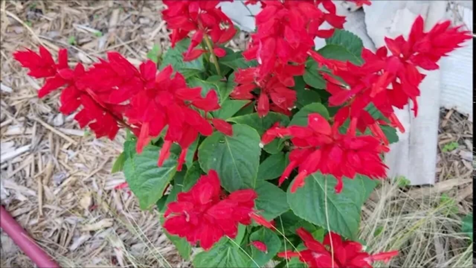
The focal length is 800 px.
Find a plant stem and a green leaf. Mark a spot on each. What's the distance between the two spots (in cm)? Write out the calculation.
Plant stem: pixel (212, 54), depth ≈ 72.8 cm
Green leaf: pixel (334, 203), depth ≈ 72.1 cm
Gap across the image ≈ 17.4 cm
Depth gap = 72.8 - 72.1 = 0.7 cm
Total distance = √(gap across the image² + depth gap²) = √(17.4² + 0.7²) = 17.4 cm
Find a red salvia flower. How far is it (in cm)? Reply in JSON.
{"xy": [388, 75], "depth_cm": 58.3}
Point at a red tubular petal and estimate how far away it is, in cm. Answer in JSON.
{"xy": [142, 137], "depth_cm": 61.9}
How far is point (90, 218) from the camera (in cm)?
107.4
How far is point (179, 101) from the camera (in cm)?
60.7
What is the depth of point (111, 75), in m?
0.585
